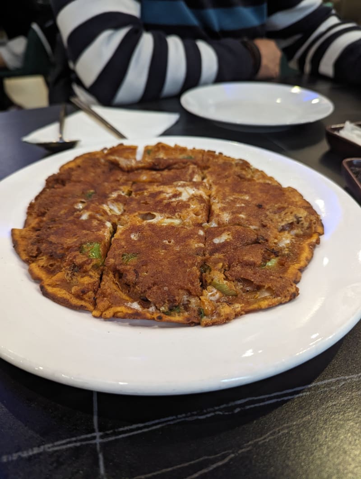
> Camera-to-metal spoon located at (61, 139) range?
20.1 inches.
> Which one is farther, camera-wise: the korean savory pancake located at (167, 236) or the metal chopstick located at (95, 116)?
The metal chopstick.
> Does the spot at (284, 341) or the spot at (271, 135) sit farther from the camera?
The spot at (271, 135).
> In this picture, how far from the camera is the white paper napkin located at (104, 134)?
20.8 inches.
> I'd like the distance from the camera to the spot at (340, 238).
14.1 inches.
> How far is it from the white paper napkin located at (104, 134) over to the metal chopstick located at (95, 116)?
1.0 inches.
